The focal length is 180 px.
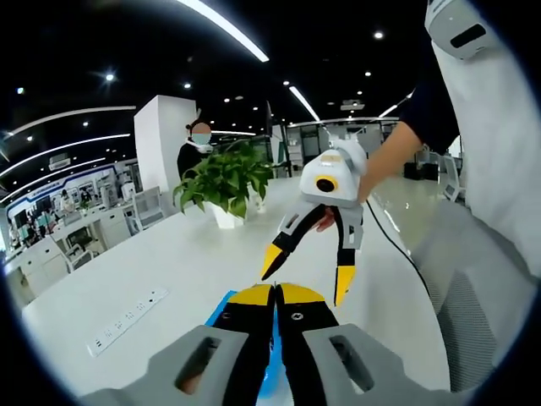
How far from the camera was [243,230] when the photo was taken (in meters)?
0.673

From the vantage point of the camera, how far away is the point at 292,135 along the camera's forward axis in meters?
5.424

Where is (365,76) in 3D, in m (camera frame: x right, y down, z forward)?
(2.261, -3.126, 3.140)

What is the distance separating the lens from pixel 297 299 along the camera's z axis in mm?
85

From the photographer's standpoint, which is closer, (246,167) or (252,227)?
(246,167)

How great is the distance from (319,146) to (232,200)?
5.350 meters

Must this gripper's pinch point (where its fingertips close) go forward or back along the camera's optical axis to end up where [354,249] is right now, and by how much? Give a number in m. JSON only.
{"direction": "forward", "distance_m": 0.080}

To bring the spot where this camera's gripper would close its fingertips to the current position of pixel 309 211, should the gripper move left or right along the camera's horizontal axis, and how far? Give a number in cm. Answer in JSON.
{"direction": "right", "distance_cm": 4.6}

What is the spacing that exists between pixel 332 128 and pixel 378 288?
5.910 m

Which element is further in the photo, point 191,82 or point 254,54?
point 191,82

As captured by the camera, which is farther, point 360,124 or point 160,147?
point 360,124

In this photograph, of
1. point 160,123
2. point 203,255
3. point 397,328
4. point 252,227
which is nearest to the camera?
point 397,328

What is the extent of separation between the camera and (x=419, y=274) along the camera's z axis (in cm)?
26.8

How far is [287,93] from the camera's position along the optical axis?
4058mm

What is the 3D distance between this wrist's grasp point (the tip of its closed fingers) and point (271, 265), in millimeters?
107

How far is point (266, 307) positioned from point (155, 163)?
11.522 ft

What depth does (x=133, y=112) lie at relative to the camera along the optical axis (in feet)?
8.913

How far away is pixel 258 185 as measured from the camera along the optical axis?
0.631 metres

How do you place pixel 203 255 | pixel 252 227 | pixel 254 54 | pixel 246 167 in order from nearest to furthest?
1. pixel 203 255
2. pixel 246 167
3. pixel 252 227
4. pixel 254 54

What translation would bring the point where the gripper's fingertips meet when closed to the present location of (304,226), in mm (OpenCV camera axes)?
(40, -26, 131)

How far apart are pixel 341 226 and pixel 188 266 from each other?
0.443 m

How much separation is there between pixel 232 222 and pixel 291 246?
509 mm

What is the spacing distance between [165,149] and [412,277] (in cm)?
344.3

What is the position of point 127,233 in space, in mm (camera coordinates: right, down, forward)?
(-2009, 406, 1809)

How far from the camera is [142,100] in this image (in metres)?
2.480

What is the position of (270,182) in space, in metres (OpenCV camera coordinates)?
(-0.037, -0.203, 1.709)

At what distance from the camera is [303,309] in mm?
75
